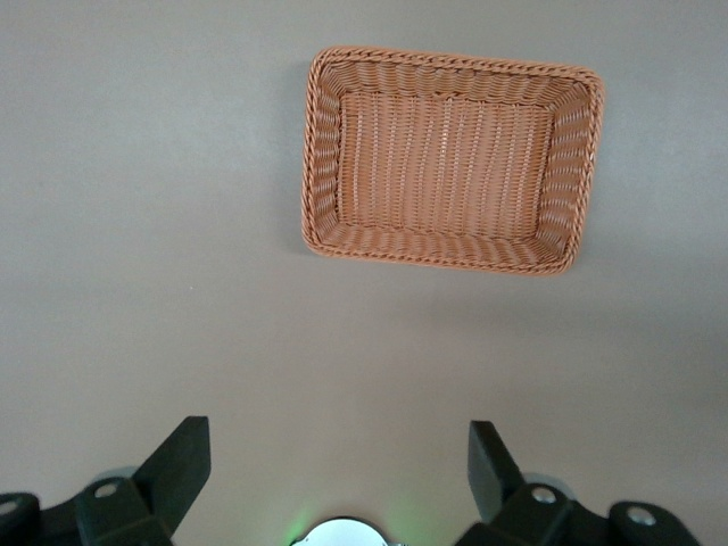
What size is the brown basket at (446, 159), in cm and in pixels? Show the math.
True size ≈ 34.2 cm
Edges: (305, 147), (592, 174)
Size in pixels = sqrt((592 - 305)^2 + (174 - 147)^2) = 288 px
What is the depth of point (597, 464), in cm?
68.2
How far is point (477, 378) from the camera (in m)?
0.66
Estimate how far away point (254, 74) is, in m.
0.57
